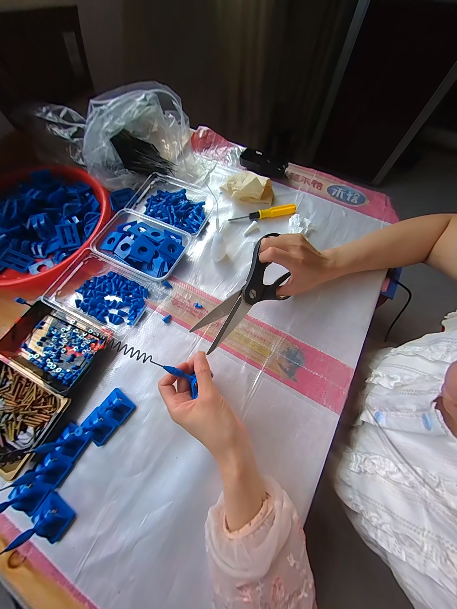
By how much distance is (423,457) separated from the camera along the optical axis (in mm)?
212

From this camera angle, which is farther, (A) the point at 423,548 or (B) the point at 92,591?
(B) the point at 92,591

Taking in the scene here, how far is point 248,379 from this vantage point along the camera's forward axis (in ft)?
1.03

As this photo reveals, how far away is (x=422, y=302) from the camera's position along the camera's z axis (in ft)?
3.32

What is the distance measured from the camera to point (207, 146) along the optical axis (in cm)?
51.9

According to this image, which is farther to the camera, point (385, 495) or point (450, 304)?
point (450, 304)

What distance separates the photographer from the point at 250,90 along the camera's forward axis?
40.90 inches

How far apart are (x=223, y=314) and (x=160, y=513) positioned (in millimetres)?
269

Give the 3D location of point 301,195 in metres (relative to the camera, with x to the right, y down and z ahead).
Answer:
(0.168, -0.250, 0.453)

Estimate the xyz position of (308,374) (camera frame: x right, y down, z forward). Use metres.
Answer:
(0.127, 0.110, 0.313)

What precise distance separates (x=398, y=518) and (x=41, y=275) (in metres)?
0.61

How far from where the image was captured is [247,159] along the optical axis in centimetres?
46.0

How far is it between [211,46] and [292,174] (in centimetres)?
92.5

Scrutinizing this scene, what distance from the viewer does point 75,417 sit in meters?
0.30

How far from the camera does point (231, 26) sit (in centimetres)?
82.4

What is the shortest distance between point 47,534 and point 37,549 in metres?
0.03

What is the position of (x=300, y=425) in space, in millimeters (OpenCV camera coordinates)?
(105, 177, 289)

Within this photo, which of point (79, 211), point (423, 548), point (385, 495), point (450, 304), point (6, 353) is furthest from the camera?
point (450, 304)

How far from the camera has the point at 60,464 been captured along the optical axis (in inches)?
10.76

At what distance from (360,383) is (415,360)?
0.12 metres

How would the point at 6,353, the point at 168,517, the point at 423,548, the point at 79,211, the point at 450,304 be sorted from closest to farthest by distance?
the point at 423,548
the point at 168,517
the point at 6,353
the point at 79,211
the point at 450,304

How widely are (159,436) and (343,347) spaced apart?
31.9cm
